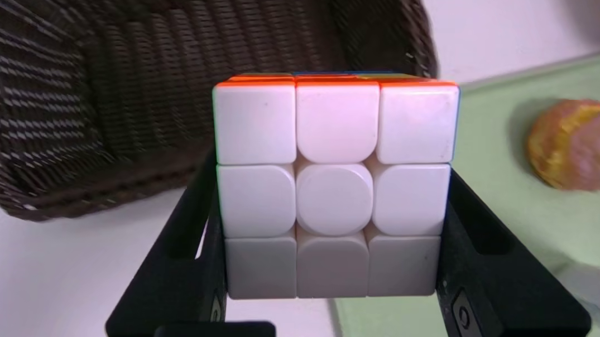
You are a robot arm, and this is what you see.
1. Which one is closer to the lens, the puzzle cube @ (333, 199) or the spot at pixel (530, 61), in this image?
It looks like the puzzle cube @ (333, 199) is nearer.
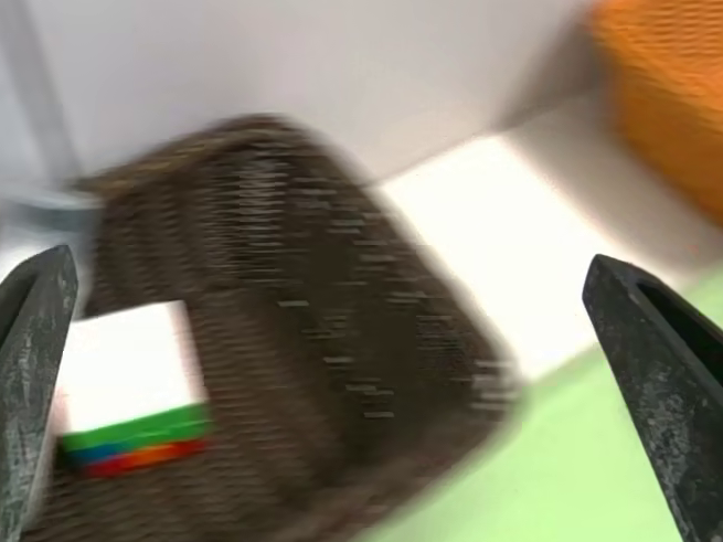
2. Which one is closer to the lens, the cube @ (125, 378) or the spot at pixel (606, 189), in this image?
It looks like the cube @ (125, 378) is nearer.
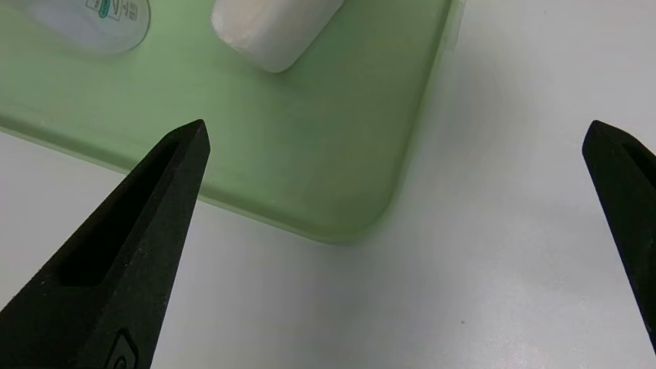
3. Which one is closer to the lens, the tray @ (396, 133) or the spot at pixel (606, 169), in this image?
It looks like the spot at pixel (606, 169) is nearer.
